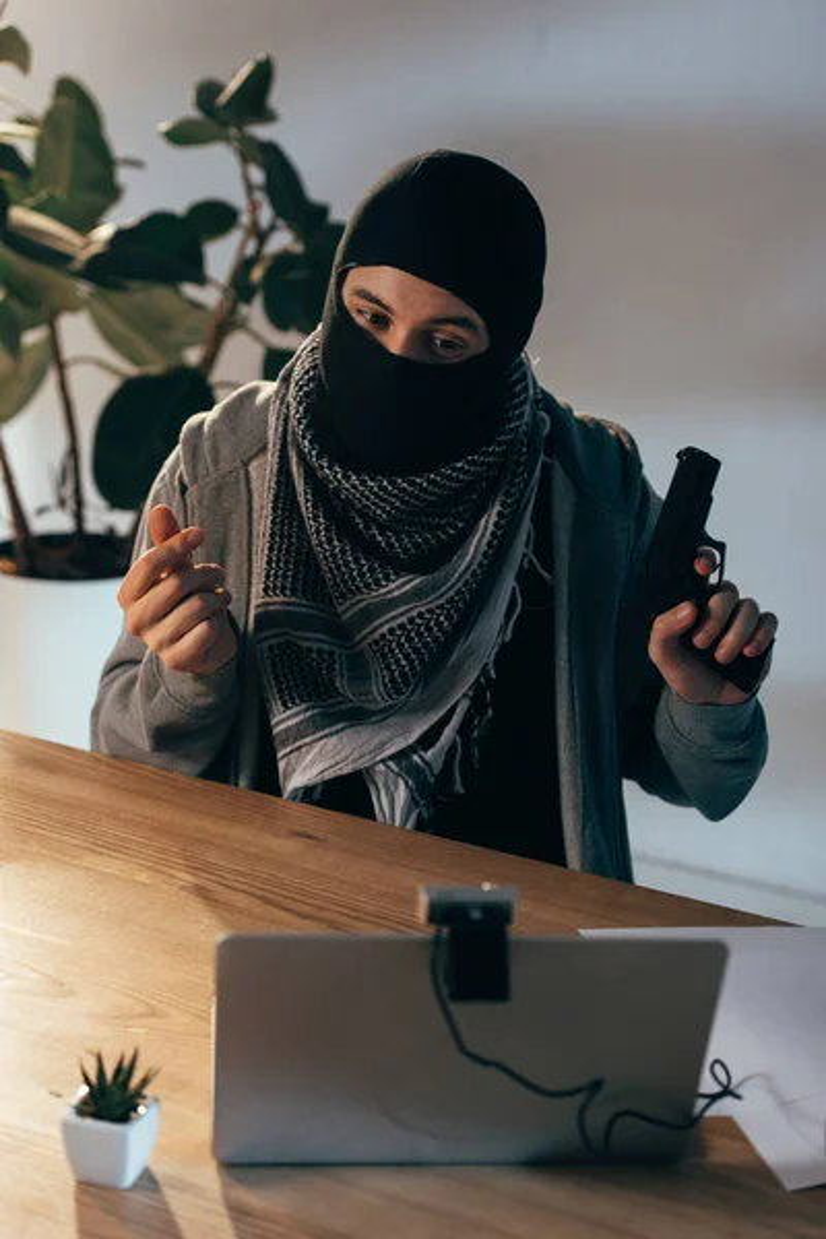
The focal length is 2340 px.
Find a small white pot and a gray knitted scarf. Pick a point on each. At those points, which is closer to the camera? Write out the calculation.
Small white pot: at (110, 1147), depth: about 159.5 cm
Gray knitted scarf: at (387, 597), depth: about 247.3 cm
Comparison: 159.5 < 247.3
Answer: small white pot
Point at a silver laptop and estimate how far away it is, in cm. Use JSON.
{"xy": [411, 1074], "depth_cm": 163.1}
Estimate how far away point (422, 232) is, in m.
2.334
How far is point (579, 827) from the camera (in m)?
2.413
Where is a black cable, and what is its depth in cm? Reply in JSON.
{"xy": [570, 1091], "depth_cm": 164.3}
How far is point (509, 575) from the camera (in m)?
2.481
